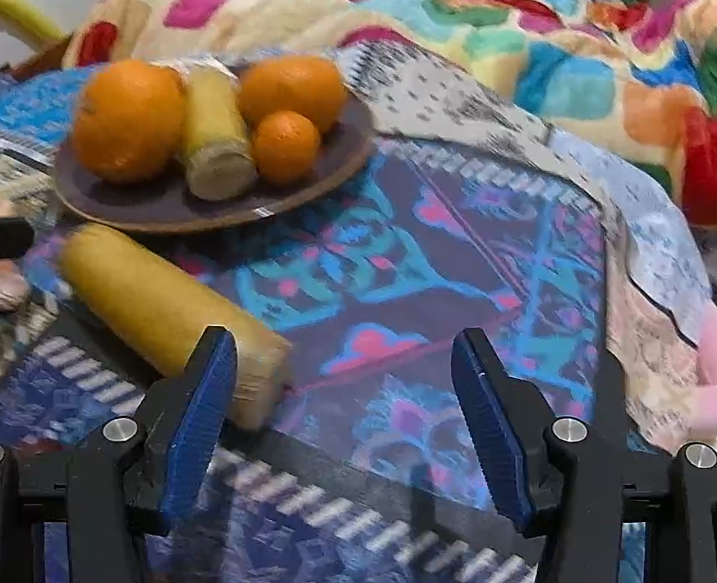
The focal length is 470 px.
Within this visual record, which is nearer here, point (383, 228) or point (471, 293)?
point (471, 293)

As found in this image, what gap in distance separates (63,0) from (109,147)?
1460 mm

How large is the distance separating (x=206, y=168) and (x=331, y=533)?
16.4 cm

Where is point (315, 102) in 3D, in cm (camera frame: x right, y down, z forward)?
(-2.3, -10.0, 23.6)

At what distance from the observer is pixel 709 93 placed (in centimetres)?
44.9

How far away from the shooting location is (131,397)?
0.523 feet

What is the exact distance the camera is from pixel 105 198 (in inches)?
8.68

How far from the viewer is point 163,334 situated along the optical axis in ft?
0.480

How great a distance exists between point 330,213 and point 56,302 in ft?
0.468

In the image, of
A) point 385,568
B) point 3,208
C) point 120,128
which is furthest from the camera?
point 3,208

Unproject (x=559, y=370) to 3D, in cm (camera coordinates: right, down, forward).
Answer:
(8.1, 3.4, 17.8)

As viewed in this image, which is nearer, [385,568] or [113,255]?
[385,568]

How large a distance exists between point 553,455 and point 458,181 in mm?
205

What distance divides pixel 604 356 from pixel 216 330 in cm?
16.0

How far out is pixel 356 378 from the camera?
0.176 meters

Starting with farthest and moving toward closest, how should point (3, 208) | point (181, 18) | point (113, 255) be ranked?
point (181, 18)
point (3, 208)
point (113, 255)

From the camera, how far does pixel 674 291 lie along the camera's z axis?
0.381 metres

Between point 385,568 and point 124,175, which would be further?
point 124,175

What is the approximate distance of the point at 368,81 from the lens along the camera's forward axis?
39.8 cm

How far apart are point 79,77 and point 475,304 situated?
0.389 metres

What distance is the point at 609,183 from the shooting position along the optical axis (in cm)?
41.9

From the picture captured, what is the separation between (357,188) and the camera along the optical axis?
0.818 feet

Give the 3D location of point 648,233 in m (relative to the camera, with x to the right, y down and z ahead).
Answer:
(0.291, -0.048, 0.404)
